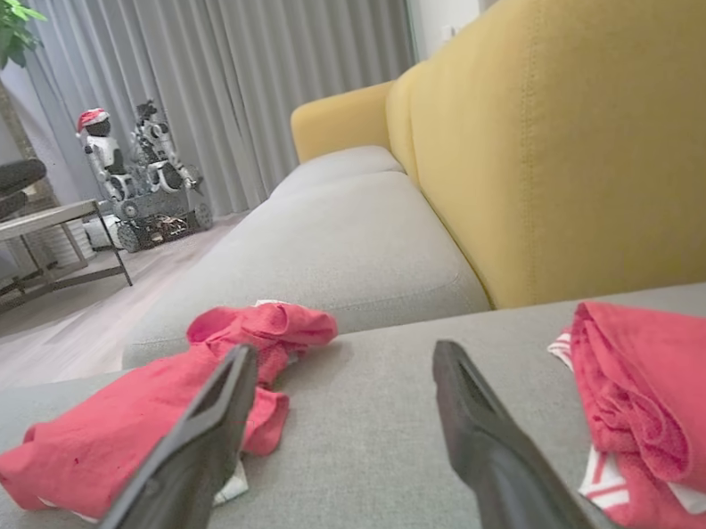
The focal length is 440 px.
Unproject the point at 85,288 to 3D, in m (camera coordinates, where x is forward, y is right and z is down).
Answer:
(2.430, -1.516, 0.136)

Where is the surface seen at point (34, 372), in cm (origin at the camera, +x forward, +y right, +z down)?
(145.4, -111.7, 37.5)

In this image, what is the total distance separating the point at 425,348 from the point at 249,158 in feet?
11.879

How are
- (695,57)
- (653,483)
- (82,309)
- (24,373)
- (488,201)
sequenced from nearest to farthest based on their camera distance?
1. (653,483)
2. (695,57)
3. (488,201)
4. (24,373)
5. (82,309)

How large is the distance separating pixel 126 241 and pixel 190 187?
618 mm

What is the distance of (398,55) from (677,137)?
3.341 meters

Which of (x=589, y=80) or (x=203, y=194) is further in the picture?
(x=203, y=194)

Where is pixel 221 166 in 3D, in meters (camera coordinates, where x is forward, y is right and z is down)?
(3.751, -1.094, -0.811)

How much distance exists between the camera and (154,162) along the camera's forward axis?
3317 mm

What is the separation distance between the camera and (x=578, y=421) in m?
0.242

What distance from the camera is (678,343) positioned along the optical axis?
0.753 feet

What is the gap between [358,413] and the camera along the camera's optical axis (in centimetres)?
28.2

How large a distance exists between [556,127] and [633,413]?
0.348 m

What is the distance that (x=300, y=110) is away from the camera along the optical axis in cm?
289.2

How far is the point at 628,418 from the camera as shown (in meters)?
0.201

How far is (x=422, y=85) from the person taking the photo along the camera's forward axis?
1.156 metres

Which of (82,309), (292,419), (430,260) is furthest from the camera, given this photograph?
(82,309)

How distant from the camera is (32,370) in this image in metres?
1.473

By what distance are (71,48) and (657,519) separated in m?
4.368

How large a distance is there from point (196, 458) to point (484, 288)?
64.1cm

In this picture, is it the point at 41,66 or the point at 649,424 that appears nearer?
the point at 649,424

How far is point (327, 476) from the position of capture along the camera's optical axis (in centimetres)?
23.5

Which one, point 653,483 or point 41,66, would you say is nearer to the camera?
point 653,483
